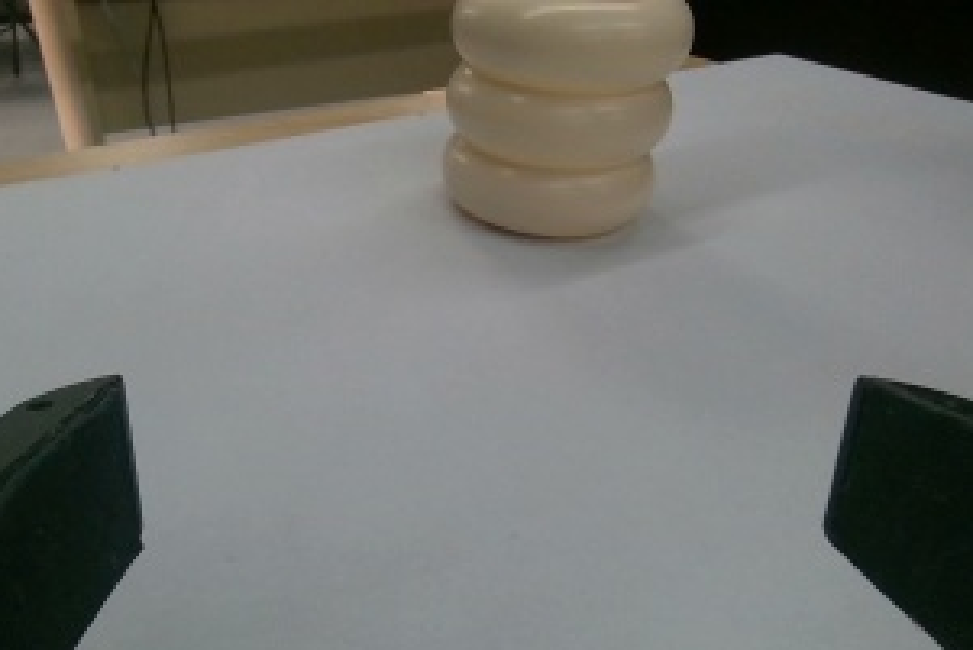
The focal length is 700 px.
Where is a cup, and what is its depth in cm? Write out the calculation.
Pixel: (560, 124)
Endpoints: (450, 119), (670, 119)
Apparent size = 670 - 450 = 220 px
Real size: about 9.6 cm
Distance = focal length * real size / apparent size = 700 * 9.6 / 220 = 30.5 cm
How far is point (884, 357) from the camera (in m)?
0.264
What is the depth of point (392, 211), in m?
0.350
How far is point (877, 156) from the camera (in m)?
0.435
